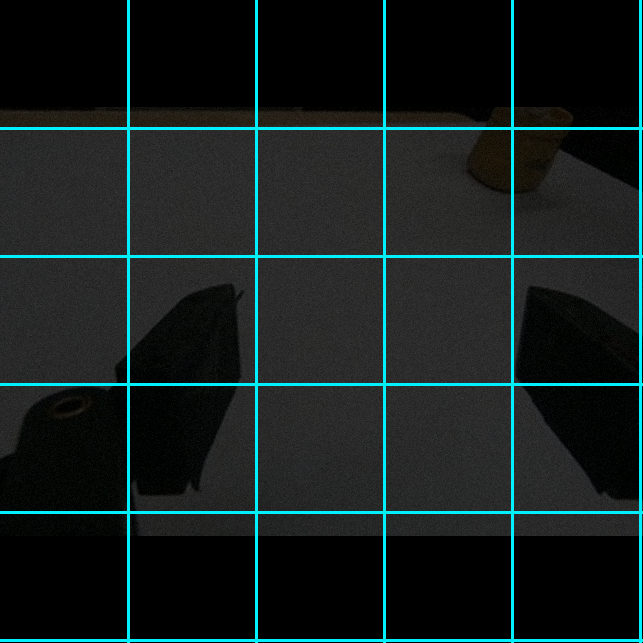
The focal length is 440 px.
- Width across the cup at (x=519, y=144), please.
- 2.9 inches
